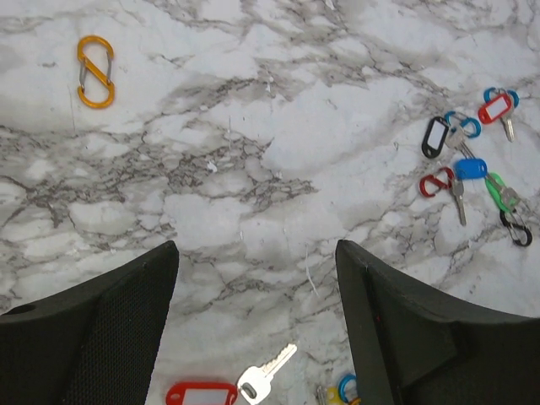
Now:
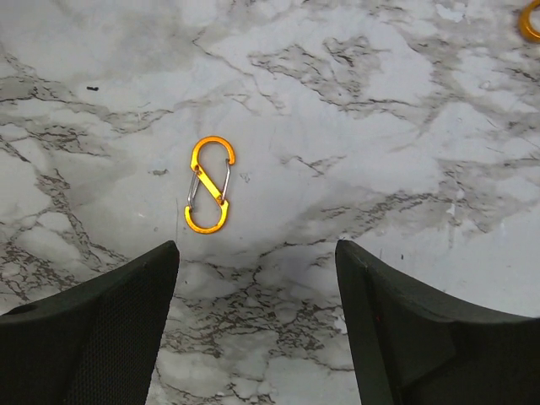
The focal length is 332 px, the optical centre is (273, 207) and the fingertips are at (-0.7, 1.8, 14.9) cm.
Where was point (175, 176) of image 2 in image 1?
[64, 68]
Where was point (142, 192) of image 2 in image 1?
[34, 80]
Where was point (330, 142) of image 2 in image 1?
[182, 47]
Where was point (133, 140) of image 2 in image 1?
[18, 39]
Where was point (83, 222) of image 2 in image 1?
out of view
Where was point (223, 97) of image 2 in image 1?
[95, 11]
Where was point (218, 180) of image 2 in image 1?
[102, 70]
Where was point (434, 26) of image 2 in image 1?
out of view
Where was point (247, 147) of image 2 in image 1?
[121, 48]
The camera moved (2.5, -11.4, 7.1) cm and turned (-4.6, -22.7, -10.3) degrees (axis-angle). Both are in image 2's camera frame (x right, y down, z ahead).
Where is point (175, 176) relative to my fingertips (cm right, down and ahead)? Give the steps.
Match in image 1: (64, 68)
Lens distortion: small
With the camera's turn undone = (64, 68) rotated by (4.6, 22.7, 10.3) degrees = (239, 36)
Shift in y = 36 - 176 = -140 px
Pixels from centre = 36 - 207 = -171 px
Depth = (focal length · move down - pixels from centre · move ahead) / shift = (332 · (-11.4) - (-171) · 7.1) / (-140) = (-3784.8 - (-1214.1)) / (-140) = -2570.7 / (-140) = 18.4 cm
Right of the camera = (x - centre x) · depth / focal length = (175 - 273) · 18.4 / 332 = -5.4 cm
Down from the camera = (y - centre y) · depth / focal length = (176 - 207) · 18.4 / 332 = -1.7 cm
From the fingertips = (right, down, depth) - fingertips = (-5.4, -1.7, 18.4) - (-0.7, 1.8, 14.9) = (-4.7, -3.5, 3.5) cm
Would the fingertips close on that exact spot? no
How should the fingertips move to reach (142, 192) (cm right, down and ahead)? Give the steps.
Match in image 1: (34, 80)
Lens distortion: small
With the camera's turn undone = (34, 80) rotated by (4.6, 22.7, 10.3) degrees = (215, 47)
Shift in y = 47 - 192 = -145 px
Pixels from centre = 47 - 207 = -160 px
Depth = (focal length · move down - pixels from centre · move ahead) / shift = (332 · (-11.4) - (-160) · 7.1) / (-145) = (-3784.8 - (-1136)) / (-145) = -2648.8 / (-145) = 18.3 cm
Right of the camera = (x - centre x) · depth / focal length = (142 - 273) · 18.3 / 332 = -7.2 cm
Down from the camera = (y - centre y) · depth / focal length = (192 - 207) · 18.3 / 332 = -0.8 cm
From the fingertips = (right, down, depth) - fingertips = (-7.2, -0.8, 18.3) - (-0.7, 1.8, 14.9) = (-6.5, -2.6, 3.4) cm
Would the fingertips close on that exact spot? no
